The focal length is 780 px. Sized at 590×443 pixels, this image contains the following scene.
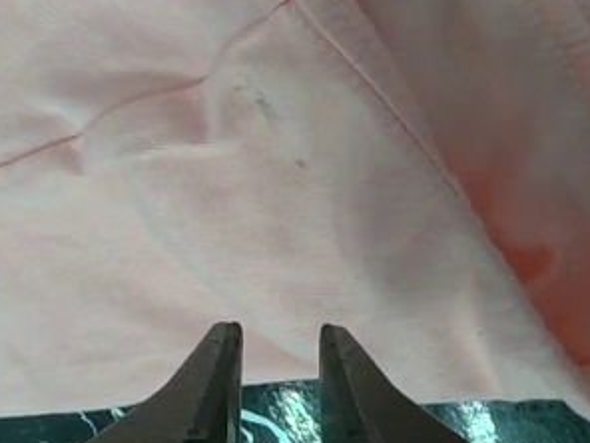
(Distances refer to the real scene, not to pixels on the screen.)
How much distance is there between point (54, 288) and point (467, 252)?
127 millimetres

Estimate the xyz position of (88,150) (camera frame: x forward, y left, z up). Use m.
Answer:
(0.194, 0.051, 0.017)

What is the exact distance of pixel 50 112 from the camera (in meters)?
0.196

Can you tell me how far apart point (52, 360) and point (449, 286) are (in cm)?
14.0

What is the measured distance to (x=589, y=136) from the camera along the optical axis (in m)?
0.152

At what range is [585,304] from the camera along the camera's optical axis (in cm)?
16.3

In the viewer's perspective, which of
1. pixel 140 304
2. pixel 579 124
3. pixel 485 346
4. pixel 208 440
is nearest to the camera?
pixel 208 440

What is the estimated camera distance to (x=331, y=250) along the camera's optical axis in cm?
18.1

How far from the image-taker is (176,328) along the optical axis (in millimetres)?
222

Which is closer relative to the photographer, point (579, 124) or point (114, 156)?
point (579, 124)

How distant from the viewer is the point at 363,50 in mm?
156

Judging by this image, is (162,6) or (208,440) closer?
(208,440)

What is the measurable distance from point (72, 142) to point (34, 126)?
12mm

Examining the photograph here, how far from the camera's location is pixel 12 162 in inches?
8.22

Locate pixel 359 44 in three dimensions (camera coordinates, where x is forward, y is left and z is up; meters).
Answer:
(0.156, -0.013, 0.035)

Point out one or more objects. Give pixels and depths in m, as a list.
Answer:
- salmon-pink t-shirt (40,52): 0.189 m

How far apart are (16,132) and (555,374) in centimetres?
14.4

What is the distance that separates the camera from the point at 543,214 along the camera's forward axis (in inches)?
6.37
